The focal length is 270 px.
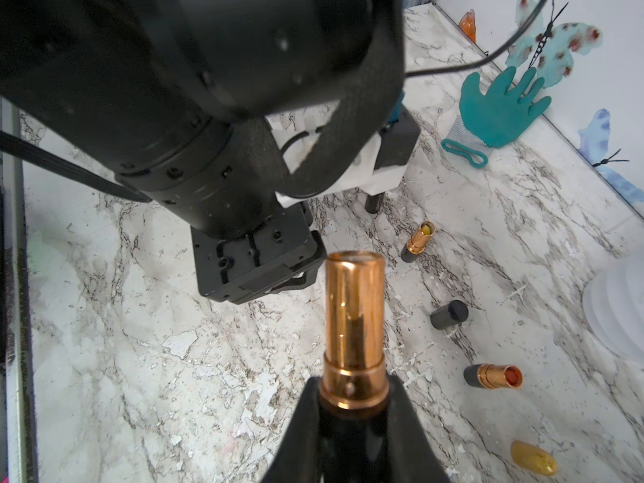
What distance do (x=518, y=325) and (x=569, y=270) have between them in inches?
4.13

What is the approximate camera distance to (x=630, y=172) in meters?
0.357

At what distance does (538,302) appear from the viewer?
11.45 inches

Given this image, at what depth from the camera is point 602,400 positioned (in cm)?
25.1

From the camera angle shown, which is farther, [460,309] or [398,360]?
[398,360]

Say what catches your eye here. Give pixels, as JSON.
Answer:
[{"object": "uncapped lipstick", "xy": [352, 317]}]

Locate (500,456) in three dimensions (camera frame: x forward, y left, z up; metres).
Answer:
(0.235, -0.164, -0.185)

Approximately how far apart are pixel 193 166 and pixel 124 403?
25.9cm

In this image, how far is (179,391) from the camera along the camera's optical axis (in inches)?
10.26

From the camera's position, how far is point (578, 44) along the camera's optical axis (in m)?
0.366

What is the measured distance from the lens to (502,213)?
1.104 ft

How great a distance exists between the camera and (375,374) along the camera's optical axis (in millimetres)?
72

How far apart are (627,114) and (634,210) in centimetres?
13.2

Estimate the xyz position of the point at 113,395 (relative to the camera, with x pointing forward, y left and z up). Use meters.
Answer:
(0.260, 0.185, -0.128)

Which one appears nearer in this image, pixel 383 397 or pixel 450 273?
pixel 383 397

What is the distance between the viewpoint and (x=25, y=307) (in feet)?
0.957

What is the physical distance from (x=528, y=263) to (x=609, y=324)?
90 mm

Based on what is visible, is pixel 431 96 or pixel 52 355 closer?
pixel 52 355
